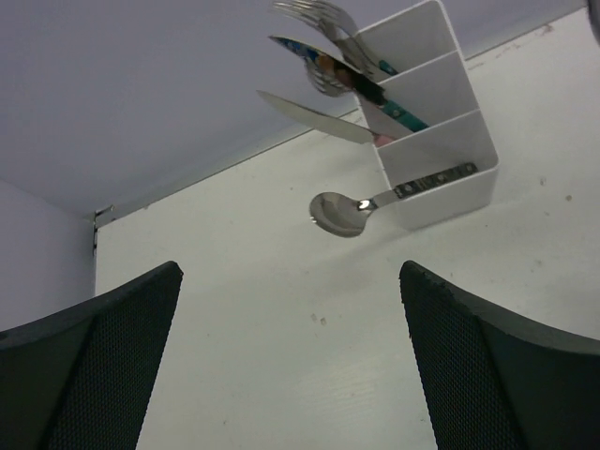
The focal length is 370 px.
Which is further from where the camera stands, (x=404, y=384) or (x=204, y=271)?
(x=204, y=271)

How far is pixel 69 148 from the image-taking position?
471 mm

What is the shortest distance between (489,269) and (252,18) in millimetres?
347

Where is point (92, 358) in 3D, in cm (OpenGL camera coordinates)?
(-5.5, -3.3, -9.3)

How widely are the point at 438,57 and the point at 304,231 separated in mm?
225

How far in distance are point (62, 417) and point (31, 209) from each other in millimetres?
548

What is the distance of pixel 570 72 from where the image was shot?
1.269ft

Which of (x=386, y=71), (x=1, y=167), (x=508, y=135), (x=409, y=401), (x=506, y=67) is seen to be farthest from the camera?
(x=1, y=167)

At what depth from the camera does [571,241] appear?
32.4cm

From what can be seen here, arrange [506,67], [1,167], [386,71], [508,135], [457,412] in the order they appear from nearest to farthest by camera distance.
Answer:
[457,412] < [386,71] < [508,135] < [506,67] < [1,167]

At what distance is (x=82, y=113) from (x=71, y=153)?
0.238 ft

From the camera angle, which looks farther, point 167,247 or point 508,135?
point 167,247

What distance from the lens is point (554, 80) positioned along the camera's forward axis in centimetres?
39.0

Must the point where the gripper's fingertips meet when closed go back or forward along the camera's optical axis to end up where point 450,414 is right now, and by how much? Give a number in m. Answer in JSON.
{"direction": "back", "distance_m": 0.050}

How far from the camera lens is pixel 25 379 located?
0.235 ft

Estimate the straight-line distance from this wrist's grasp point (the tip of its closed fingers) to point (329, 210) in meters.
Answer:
0.122

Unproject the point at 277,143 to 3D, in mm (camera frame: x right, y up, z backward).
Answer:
(-39, 115, -499)

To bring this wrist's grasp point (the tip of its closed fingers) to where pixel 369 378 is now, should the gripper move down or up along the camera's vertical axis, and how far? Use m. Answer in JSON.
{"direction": "down", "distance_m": 0.116}

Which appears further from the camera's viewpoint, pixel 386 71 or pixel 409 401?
pixel 386 71

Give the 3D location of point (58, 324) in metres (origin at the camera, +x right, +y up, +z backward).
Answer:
(-0.060, -0.024, -0.088)

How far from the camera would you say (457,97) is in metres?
0.341

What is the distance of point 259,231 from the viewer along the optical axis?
449 mm

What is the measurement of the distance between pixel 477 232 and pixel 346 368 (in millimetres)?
184

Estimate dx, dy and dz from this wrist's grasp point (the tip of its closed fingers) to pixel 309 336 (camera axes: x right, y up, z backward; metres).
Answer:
(0.012, -0.087, -0.227)

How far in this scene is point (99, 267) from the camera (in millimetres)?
520

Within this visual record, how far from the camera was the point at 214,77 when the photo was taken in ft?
1.413

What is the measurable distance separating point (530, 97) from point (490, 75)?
5.3cm
